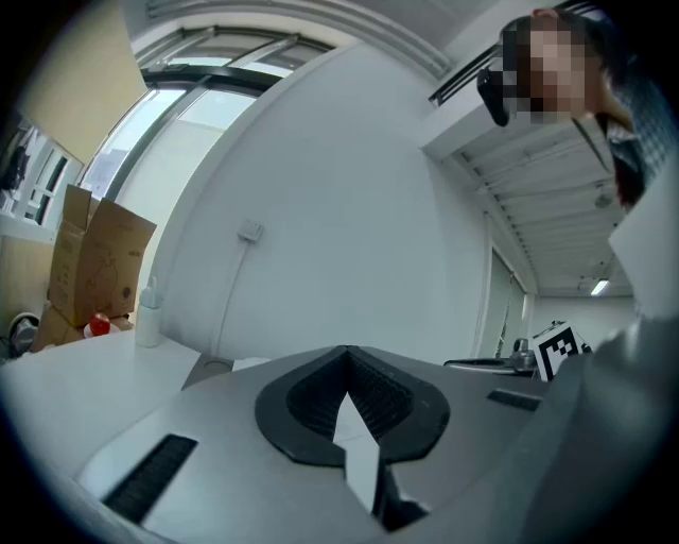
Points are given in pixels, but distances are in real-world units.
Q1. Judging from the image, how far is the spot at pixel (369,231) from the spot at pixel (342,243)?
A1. 17.3 cm

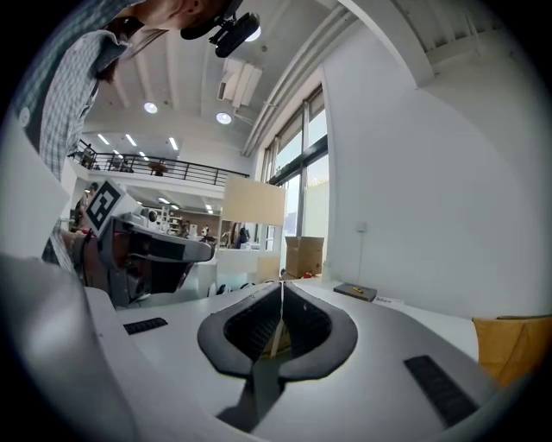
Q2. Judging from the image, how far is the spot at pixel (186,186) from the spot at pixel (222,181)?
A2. 146.7 cm

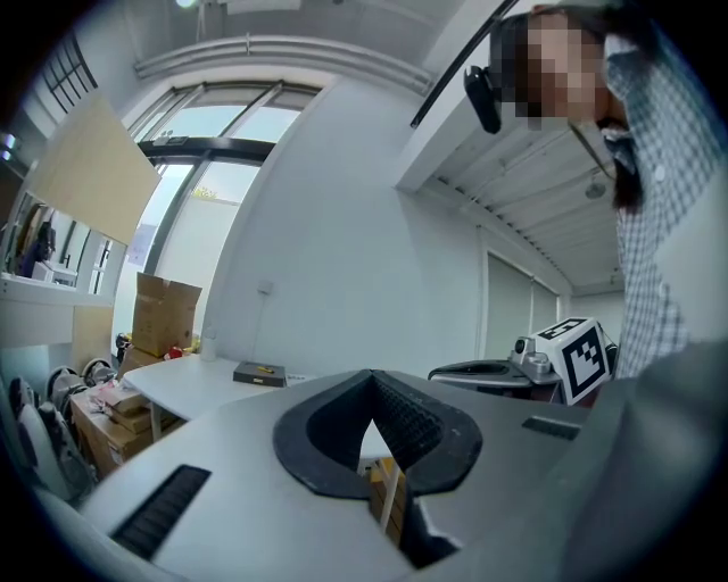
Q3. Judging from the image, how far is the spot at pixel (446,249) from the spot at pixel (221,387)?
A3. 189.8 cm

